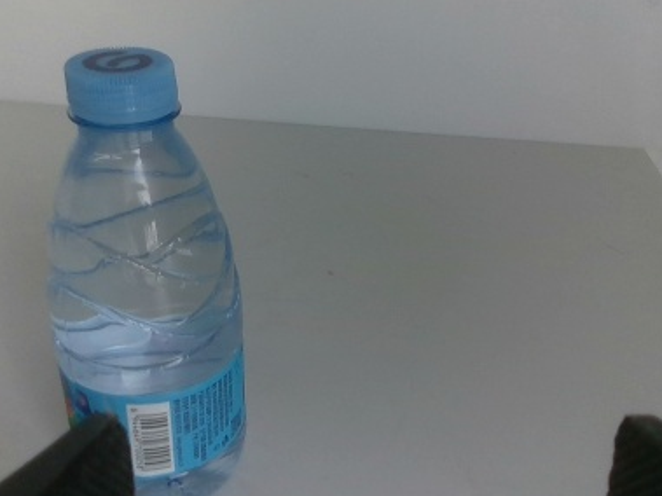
Of the point at (224, 310) and the point at (151, 28), which one is farther from the camera?
The point at (151, 28).
Which has the lower depth value, the point at (124, 299) or the point at (351, 484)?
The point at (124, 299).
How far away does the point at (523, 262) sit from the point where this was shot?
478 millimeters.
